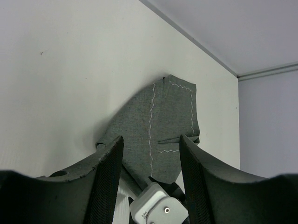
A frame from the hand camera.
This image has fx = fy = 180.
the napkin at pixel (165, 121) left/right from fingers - Right by 3.6 centimeters
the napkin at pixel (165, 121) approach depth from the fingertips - 18.6 centimeters
